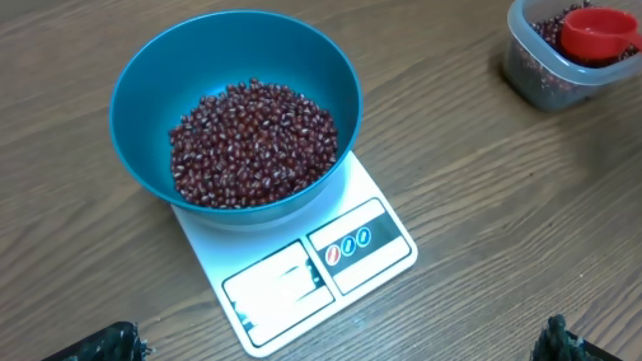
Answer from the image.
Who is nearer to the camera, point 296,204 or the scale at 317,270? point 296,204
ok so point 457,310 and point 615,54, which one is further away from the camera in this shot Point 615,54 is the more distant one.
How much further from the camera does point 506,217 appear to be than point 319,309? It's 5.2 cm farther away.
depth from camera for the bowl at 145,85 It's 30.9 cm away.
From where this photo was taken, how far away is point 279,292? Roughly 30.6 cm from the viewpoint.
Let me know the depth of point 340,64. The camera is 30.9 cm from point 340,64.
